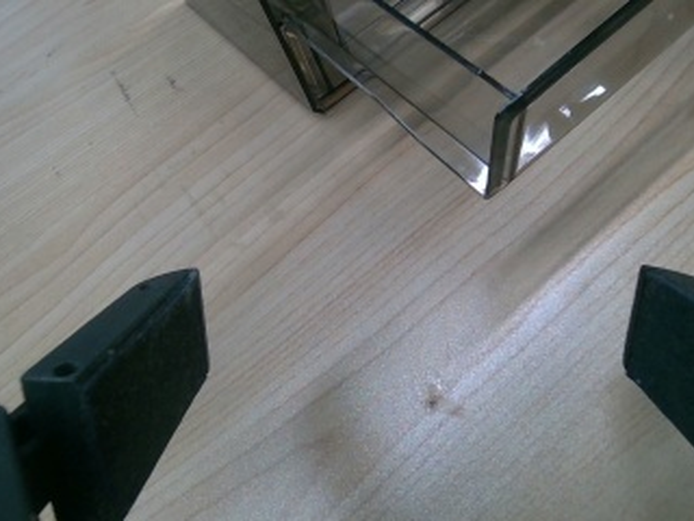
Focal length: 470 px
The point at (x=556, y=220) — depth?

13.0cm

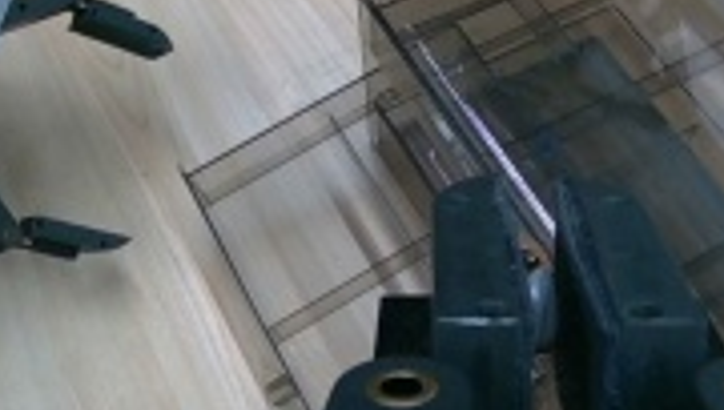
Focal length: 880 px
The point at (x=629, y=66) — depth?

36.1cm

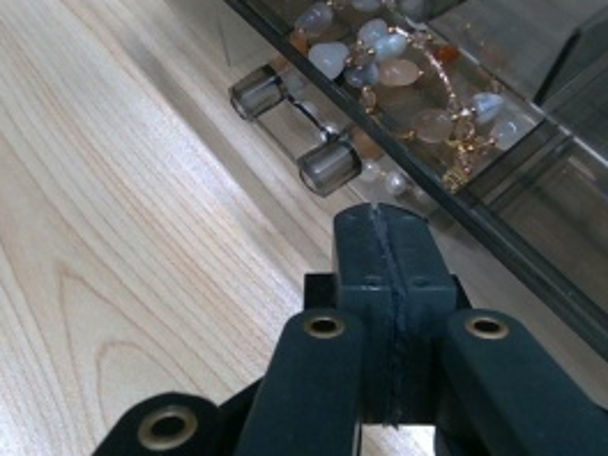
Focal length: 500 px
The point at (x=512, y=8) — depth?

7.6cm

